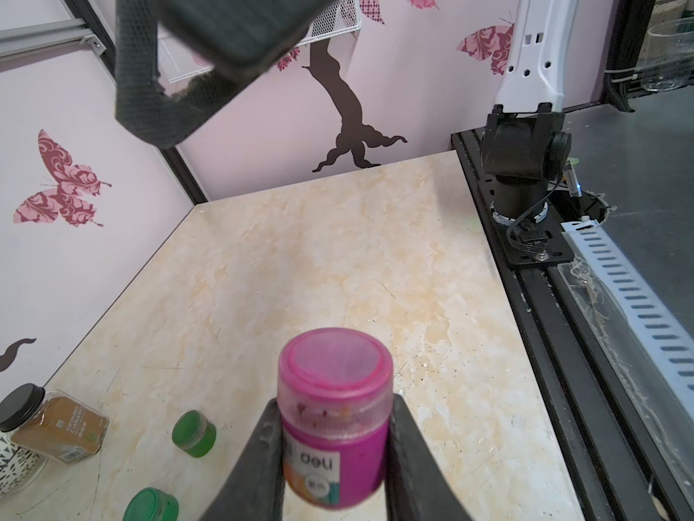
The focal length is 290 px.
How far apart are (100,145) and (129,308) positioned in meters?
0.358

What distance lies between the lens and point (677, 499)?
22.1 centimetres

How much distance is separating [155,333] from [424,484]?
1.763ft

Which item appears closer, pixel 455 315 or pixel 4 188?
pixel 455 315

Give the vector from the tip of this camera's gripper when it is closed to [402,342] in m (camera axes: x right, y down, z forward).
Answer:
(0.071, 0.043, 0.257)

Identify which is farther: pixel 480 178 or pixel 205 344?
pixel 480 178

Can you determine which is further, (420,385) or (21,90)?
(21,90)

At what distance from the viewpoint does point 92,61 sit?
604 millimetres

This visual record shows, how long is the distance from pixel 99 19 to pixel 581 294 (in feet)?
3.306

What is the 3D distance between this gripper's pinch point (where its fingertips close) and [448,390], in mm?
245

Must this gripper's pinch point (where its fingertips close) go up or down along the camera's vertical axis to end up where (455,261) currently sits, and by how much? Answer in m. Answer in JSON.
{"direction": "up", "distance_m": 0.047}

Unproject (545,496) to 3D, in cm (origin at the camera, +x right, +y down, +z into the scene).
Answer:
(15.0, 16.7, 23.7)

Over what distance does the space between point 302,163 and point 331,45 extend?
0.865 feet

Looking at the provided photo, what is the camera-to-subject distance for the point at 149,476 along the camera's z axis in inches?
12.44

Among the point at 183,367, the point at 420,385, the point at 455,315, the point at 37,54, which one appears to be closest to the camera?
the point at 420,385

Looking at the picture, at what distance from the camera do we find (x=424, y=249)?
0.453 m

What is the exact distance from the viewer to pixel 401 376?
1.068 feet

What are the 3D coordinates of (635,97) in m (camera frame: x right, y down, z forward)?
(0.576, -0.307, 0.605)

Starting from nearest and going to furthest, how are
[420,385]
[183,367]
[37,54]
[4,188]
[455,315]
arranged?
[420,385] < [455,315] < [183,367] < [4,188] < [37,54]

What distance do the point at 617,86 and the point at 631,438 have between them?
2.145 feet

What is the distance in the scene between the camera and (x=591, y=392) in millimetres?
280

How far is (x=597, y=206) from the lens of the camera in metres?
0.417

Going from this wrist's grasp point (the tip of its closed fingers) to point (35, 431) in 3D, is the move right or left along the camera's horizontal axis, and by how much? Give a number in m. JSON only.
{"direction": "left", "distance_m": 0.328}

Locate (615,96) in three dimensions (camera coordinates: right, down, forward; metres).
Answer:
(0.527, -0.304, 0.594)

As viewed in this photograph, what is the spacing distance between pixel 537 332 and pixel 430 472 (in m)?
0.323

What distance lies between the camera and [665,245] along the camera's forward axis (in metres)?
0.359

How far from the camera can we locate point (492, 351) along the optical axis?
322 millimetres
